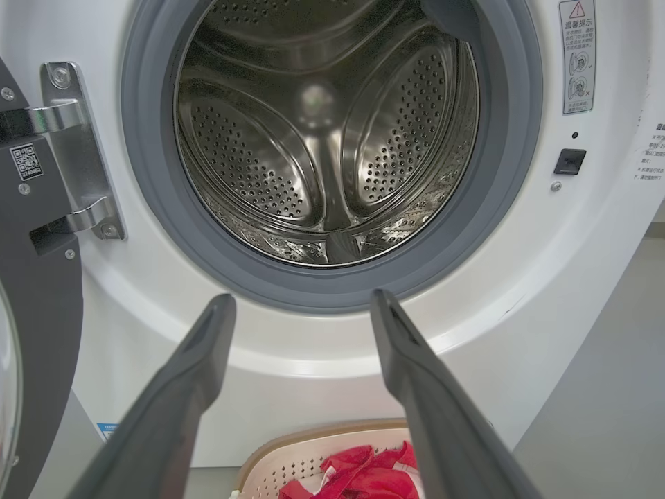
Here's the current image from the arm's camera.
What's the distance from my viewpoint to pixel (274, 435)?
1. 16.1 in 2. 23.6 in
1. 16.1 in
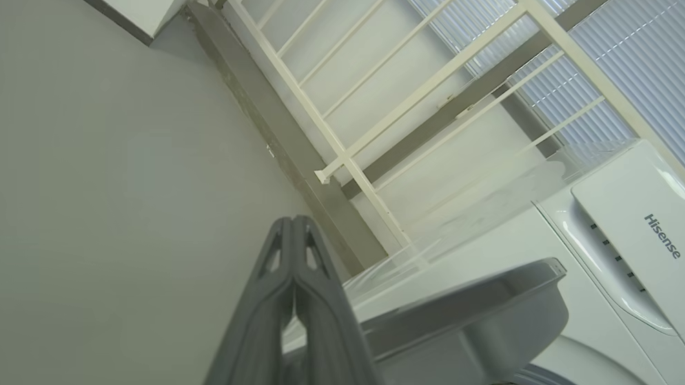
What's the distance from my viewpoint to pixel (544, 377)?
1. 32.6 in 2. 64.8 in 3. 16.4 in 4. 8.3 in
3. 16.4 in
